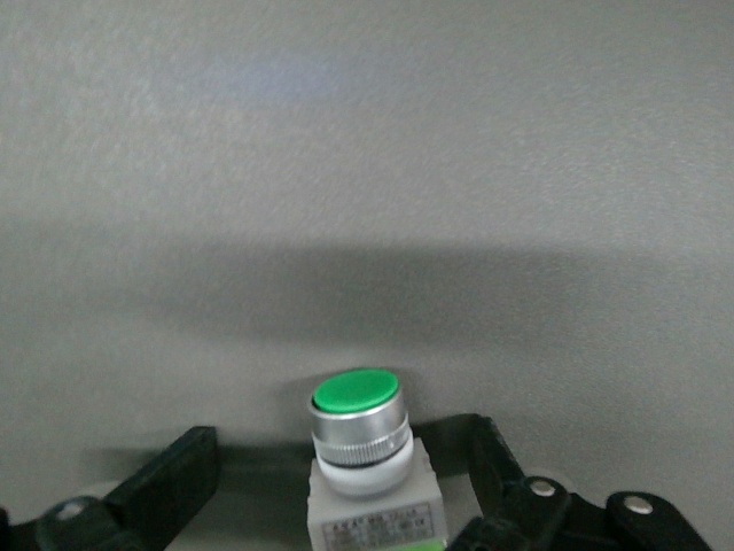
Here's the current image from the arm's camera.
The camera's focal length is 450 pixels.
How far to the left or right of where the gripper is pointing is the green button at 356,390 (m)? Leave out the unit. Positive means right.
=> +0.006
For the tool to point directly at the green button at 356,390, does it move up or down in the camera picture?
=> up
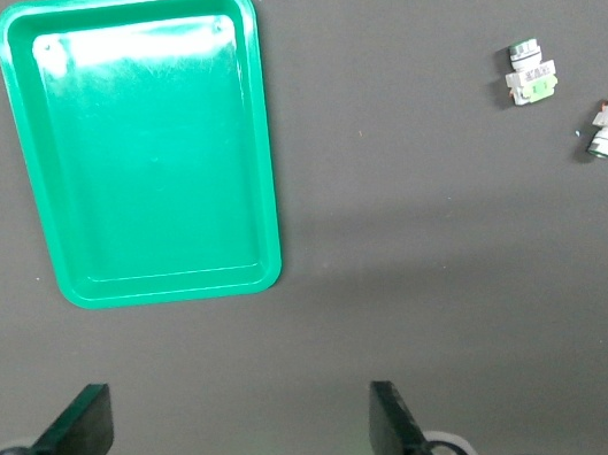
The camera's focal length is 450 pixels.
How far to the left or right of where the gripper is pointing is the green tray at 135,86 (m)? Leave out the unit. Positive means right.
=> -0.140
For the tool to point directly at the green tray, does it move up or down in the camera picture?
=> up
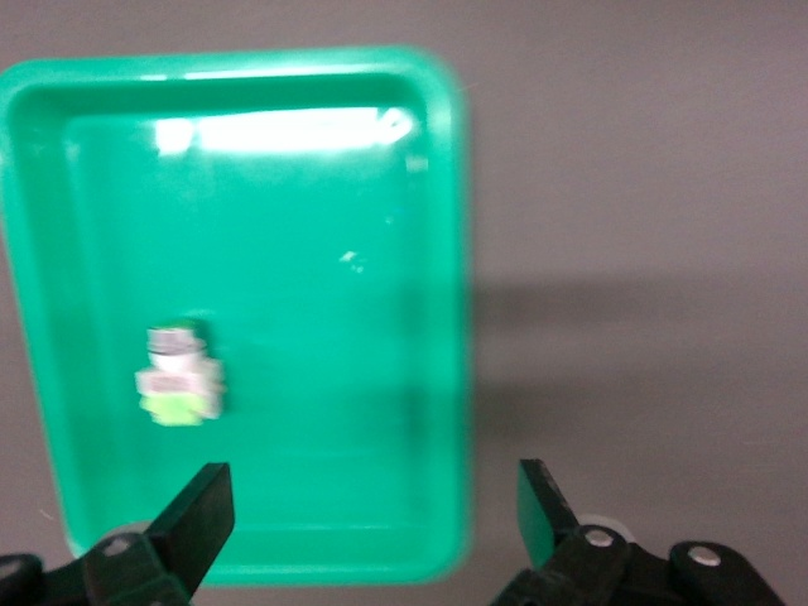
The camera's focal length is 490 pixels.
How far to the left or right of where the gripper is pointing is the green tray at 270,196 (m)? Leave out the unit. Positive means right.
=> -0.077
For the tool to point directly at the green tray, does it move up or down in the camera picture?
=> up
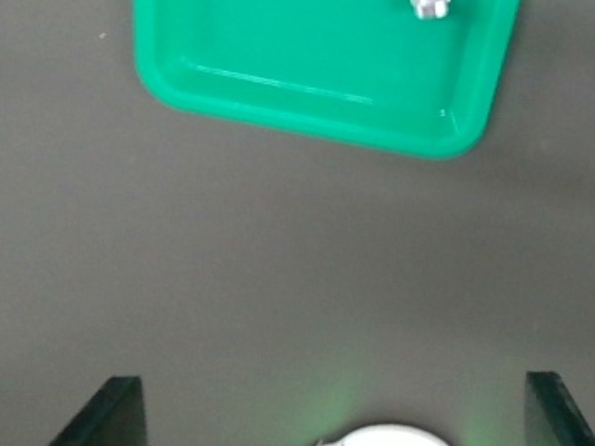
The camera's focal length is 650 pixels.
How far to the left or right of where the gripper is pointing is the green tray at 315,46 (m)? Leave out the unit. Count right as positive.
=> -0.039
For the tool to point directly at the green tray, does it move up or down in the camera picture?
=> up
